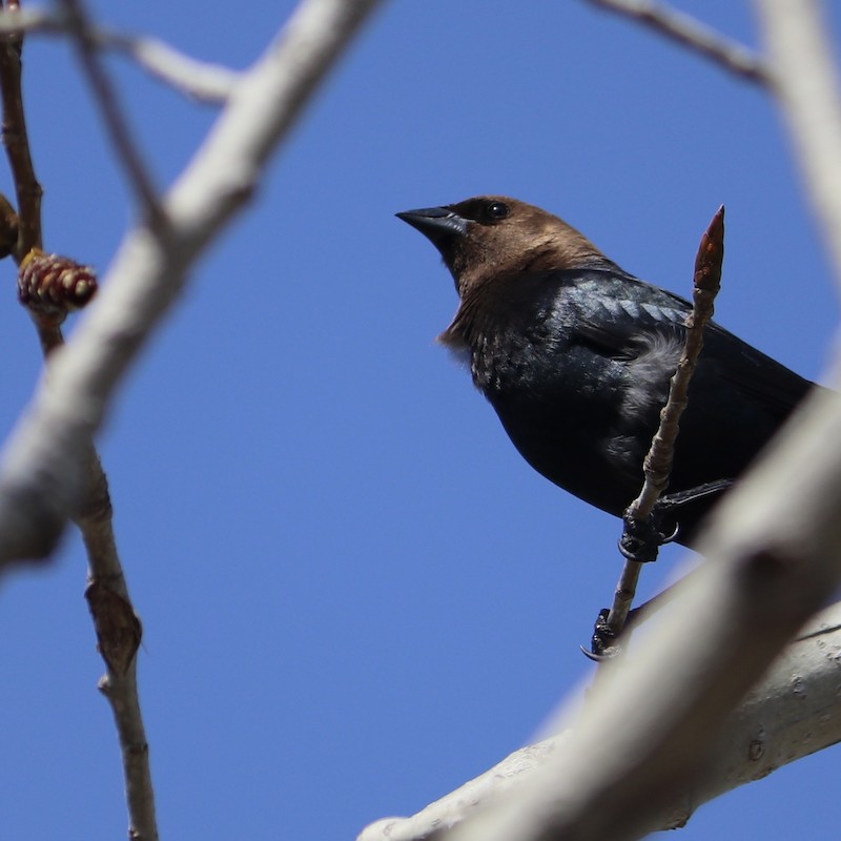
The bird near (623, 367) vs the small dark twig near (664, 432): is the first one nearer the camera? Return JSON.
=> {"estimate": false}
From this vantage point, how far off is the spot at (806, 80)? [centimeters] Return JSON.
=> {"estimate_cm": 25.5}
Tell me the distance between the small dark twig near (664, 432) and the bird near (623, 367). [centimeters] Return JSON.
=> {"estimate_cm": 10.2}
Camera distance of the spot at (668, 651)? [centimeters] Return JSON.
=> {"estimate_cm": 24.4}
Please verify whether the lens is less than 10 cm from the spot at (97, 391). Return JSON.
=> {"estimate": false}
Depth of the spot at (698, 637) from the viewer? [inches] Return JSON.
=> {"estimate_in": 9.6}
